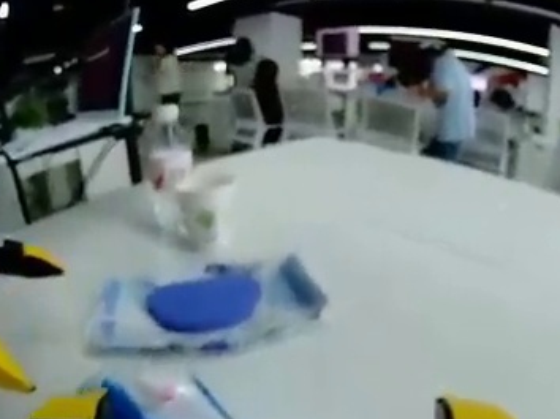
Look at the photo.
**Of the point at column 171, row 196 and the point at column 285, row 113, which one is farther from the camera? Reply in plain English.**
Farther: the point at column 285, row 113

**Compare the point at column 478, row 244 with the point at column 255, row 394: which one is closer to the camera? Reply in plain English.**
It looks like the point at column 255, row 394 is nearer.

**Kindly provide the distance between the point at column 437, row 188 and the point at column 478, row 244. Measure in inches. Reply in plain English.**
10.2 inches or so.

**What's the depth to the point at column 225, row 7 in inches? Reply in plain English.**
Around 204.2 inches.

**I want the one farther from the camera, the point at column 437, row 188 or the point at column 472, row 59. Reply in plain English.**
Looks like the point at column 472, row 59.

